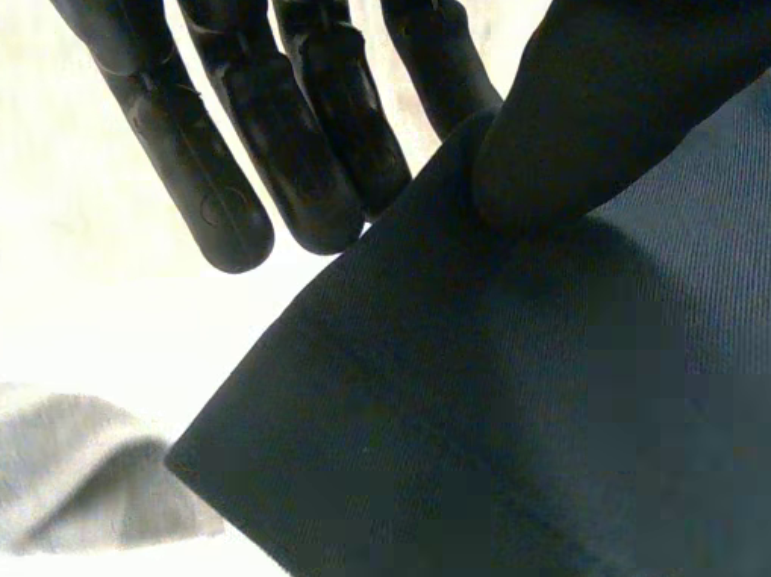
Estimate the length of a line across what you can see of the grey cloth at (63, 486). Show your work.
True size ≈ 9.1 cm
Endpoints: (58, 393), (68, 551)
Size in pixels = sqrt((68 - 58)^2 + (551 - 393)^2) = 158 px
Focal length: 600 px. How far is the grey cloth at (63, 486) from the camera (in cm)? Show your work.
Distance from the camera = focal length * true size / size in pixels = 600 * 9.1 / 158 = 34.6 cm
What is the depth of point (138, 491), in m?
0.343
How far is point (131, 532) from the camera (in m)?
0.337
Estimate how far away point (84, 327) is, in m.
0.611
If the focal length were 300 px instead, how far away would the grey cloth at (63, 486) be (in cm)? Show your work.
Distance from the camera = focal length * true size / size in pixels = 300 * 9.1 / 158 = 17.3 cm
